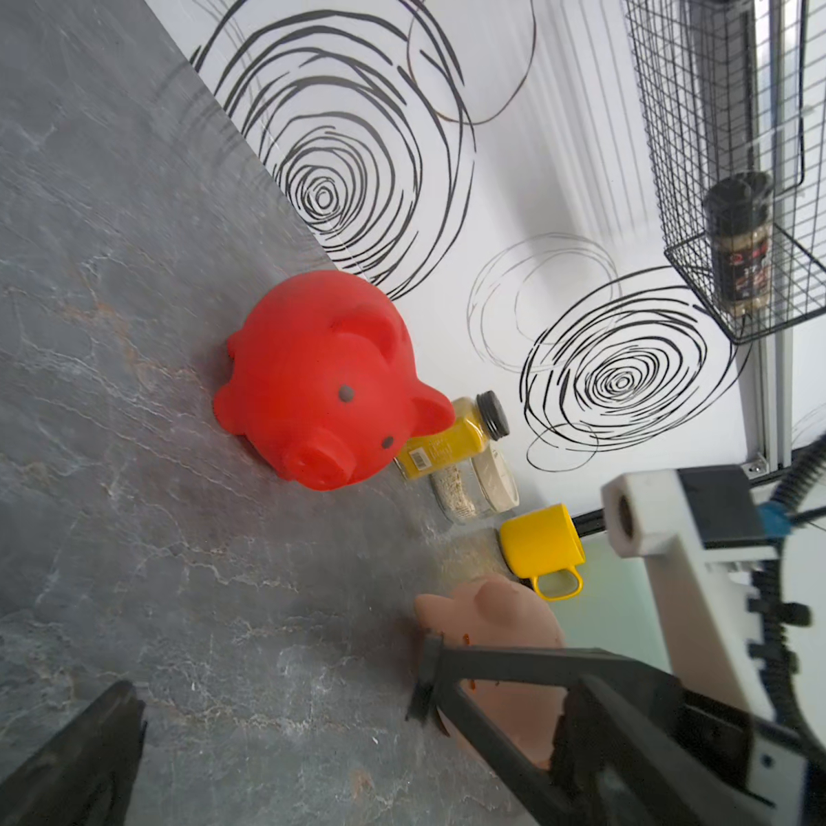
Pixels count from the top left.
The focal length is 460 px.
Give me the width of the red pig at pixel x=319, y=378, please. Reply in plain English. The red pig at pixel x=319, y=378 is approximately 0.100 meters in width.
